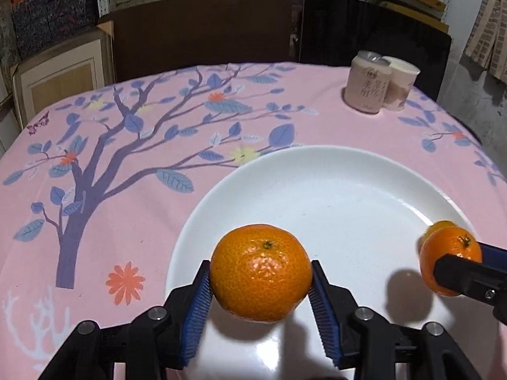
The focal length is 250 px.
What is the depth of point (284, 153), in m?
0.205
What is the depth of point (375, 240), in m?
0.189
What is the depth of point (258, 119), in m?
0.303
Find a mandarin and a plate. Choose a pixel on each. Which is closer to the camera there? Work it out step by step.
Mandarin: pixel (261, 273), depth ~ 9.5 cm
Plate: pixel (343, 167), depth ~ 21.7 cm
Depths: 9.5 < 21.7
Answer: mandarin
